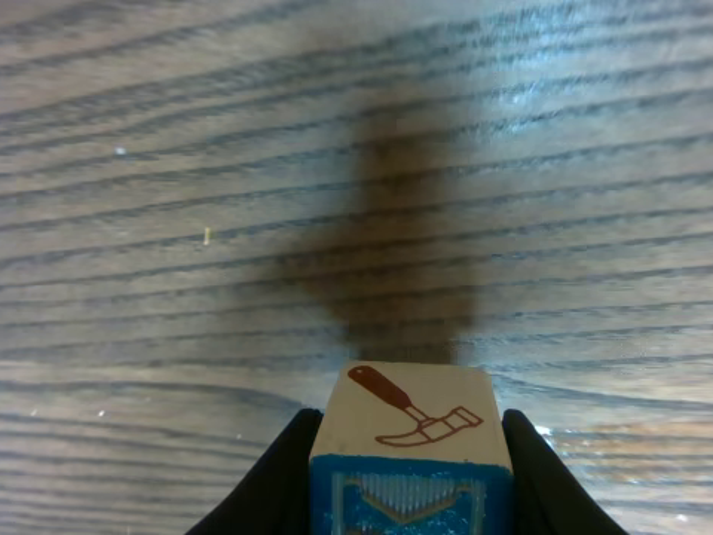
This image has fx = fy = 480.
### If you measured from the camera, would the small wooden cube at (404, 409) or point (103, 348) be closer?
It looks like the small wooden cube at (404, 409) is nearer.

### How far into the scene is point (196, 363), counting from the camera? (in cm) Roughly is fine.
Around 13 centimeters.

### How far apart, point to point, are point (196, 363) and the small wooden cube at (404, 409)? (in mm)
66 millimeters

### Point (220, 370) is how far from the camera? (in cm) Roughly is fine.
13 centimeters.

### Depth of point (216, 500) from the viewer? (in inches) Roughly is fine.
It's roughly 6 inches from the lens.

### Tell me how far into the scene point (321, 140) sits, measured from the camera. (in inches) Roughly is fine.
Roughly 4 inches.

